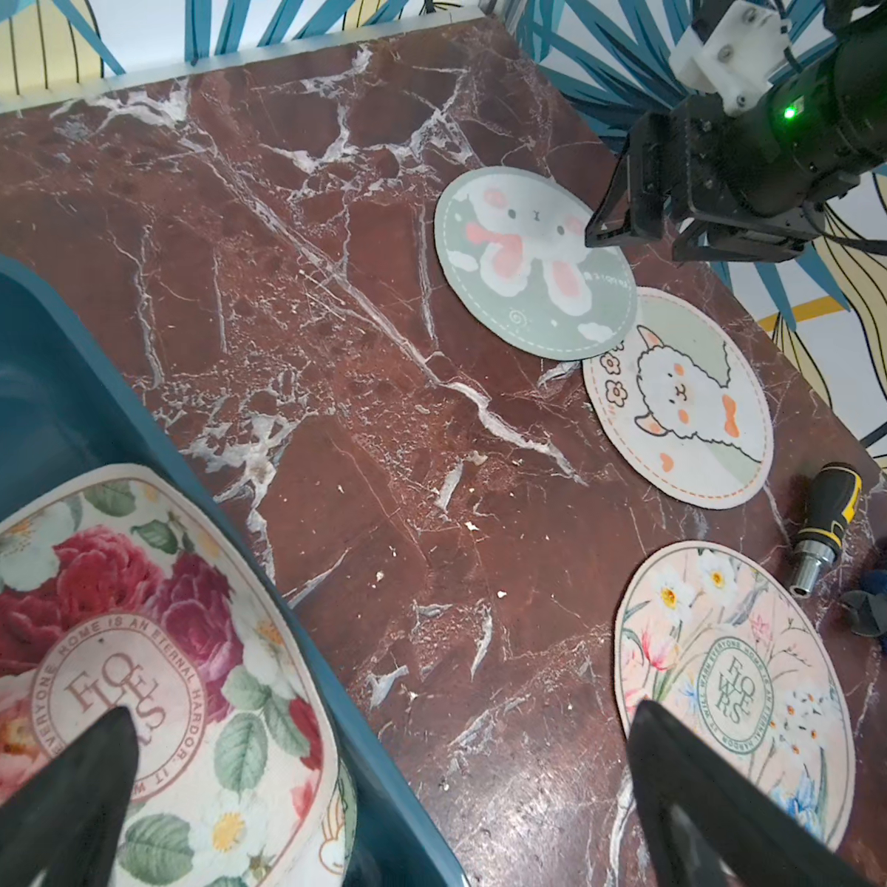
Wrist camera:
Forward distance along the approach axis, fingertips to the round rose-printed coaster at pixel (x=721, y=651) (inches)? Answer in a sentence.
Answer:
To be level with the round rose-printed coaster at pixel (x=721, y=651), the gripper must still advance 6.5 in.
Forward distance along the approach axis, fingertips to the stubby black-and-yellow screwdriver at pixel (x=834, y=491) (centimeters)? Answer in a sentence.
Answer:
Measured along the approach axis, the fingertips are short of the stubby black-and-yellow screwdriver at pixel (x=834, y=491) by 25.3 cm.
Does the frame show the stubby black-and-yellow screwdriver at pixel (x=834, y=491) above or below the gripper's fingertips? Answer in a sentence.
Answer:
In the frame, the stubby black-and-yellow screwdriver at pixel (x=834, y=491) is above the gripper's fingertips.
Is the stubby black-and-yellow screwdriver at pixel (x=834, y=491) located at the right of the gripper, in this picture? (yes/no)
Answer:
yes
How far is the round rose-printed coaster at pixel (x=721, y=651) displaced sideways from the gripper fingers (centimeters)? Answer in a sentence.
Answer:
Seen from the wrist camera, the round rose-printed coaster at pixel (x=721, y=651) is offset from the fingertips by 21.9 cm right.
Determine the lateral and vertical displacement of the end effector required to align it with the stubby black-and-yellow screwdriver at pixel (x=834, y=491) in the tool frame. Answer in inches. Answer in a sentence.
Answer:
It's 13.3 in right and 4.4 in down in the gripper's frame.
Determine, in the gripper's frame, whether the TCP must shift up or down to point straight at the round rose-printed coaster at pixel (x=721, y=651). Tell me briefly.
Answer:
You'd move down.
